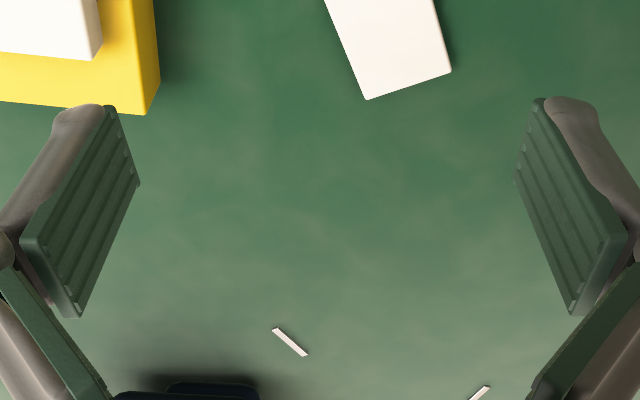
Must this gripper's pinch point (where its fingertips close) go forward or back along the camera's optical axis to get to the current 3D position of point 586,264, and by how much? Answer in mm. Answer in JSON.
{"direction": "back", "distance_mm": 35}

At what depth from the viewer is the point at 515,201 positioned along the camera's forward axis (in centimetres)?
37.0

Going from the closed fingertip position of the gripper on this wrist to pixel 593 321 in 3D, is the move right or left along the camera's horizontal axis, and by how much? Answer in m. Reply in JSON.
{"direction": "right", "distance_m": 0.040}

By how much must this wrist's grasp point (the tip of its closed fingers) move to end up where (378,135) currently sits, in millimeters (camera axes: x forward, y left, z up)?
(200, -35, 25)

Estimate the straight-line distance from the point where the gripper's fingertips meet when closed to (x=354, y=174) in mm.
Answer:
222

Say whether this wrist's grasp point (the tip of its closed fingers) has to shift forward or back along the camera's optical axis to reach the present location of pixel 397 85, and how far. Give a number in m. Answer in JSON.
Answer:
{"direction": "forward", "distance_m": 0.166}

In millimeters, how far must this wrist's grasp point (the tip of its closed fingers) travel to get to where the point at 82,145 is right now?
55

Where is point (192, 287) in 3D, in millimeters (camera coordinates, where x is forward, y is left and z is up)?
(442, 103, -71)

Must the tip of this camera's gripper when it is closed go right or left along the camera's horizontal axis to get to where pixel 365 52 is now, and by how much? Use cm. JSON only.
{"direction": "right", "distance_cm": 2.3}

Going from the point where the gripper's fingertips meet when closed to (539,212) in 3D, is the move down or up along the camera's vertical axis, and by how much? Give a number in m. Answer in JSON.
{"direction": "down", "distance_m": 0.018}

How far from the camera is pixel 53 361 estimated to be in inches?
3.10

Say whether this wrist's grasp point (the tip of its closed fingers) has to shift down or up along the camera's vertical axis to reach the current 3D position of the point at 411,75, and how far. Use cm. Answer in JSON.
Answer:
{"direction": "up", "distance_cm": 5.3}

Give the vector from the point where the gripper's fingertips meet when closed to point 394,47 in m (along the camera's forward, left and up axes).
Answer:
(0.151, -0.038, 0.065)

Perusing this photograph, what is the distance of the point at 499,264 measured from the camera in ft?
1.360

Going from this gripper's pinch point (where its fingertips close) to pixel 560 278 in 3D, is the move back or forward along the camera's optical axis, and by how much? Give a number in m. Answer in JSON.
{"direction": "back", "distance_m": 0.024}

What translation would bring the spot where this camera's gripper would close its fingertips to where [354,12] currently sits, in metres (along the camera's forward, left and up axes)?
(0.138, -0.017, 0.079)

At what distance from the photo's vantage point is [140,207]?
38.1 centimetres

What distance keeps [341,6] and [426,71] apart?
59 millimetres

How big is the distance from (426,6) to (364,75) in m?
0.048

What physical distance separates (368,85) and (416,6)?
0.050 m
